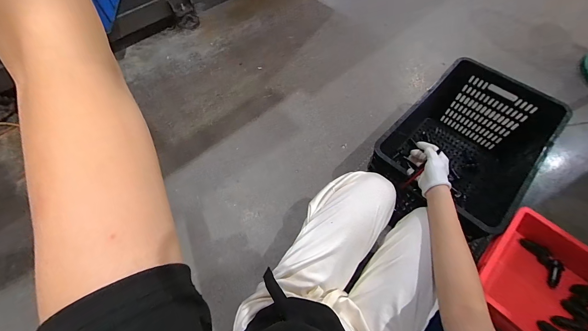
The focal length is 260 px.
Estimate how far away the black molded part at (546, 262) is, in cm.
65.5
